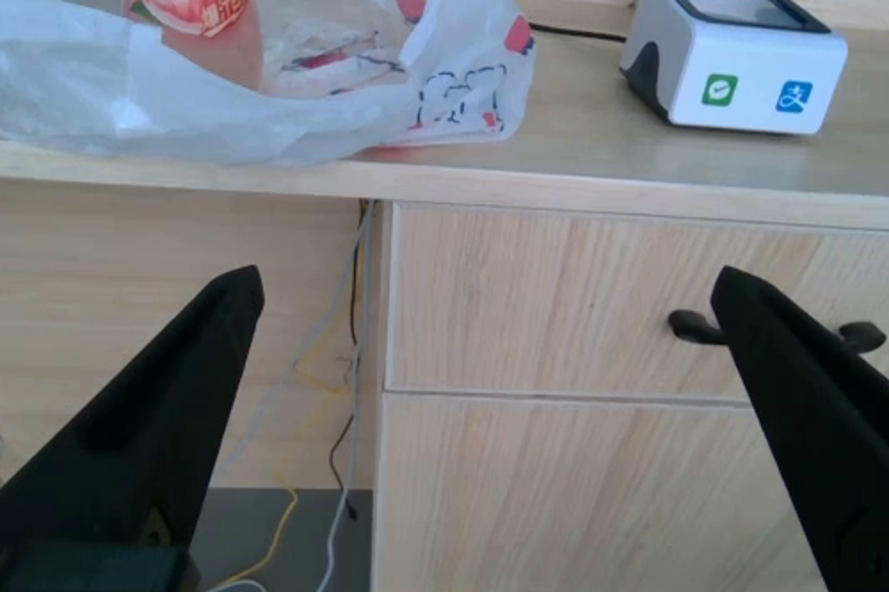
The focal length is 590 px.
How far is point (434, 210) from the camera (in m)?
0.296
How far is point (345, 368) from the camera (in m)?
0.911
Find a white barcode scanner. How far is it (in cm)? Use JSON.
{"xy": [731, 64], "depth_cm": 32.6}
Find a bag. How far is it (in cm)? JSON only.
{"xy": [64, 75], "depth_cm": 17.8}
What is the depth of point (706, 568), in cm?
52.9
